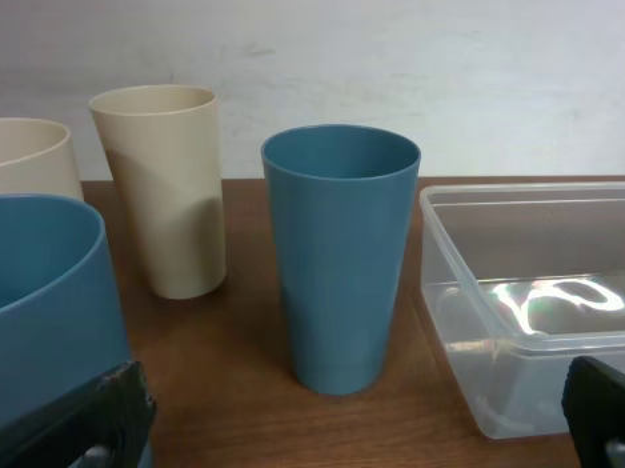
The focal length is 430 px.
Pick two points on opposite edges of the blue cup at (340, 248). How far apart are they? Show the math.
Actual size ≈ 17.9 cm
Endpoints: (340, 126), (340, 394)
Size in the image = 394 − 126 = 268 px
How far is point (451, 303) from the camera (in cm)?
29.5
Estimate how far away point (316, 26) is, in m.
0.527
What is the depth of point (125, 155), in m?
0.301
